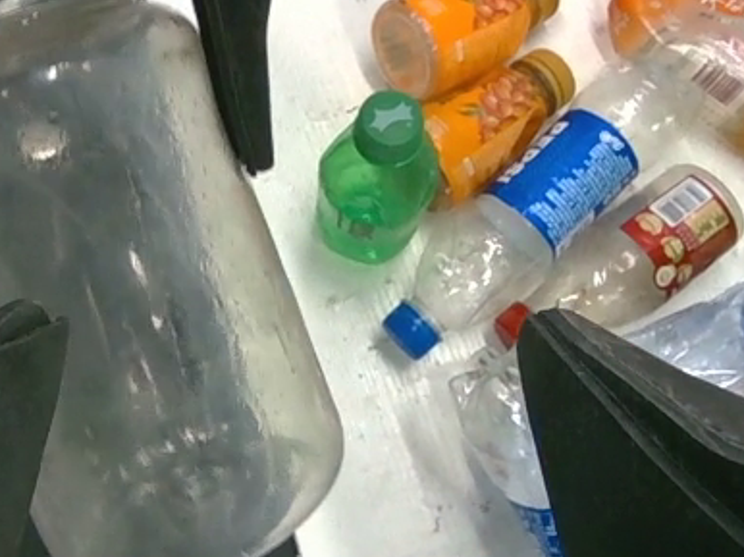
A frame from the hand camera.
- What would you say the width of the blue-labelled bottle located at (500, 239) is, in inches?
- It's about 2.0 in across.
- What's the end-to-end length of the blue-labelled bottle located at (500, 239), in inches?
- That's around 8.7 in.
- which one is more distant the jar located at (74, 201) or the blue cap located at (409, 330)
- I'd go with the blue cap.
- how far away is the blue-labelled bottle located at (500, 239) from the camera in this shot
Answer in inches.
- Roughly 18.3 in from the viewpoint.
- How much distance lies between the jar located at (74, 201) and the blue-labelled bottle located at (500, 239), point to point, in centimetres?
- About 34.9 cm apart.
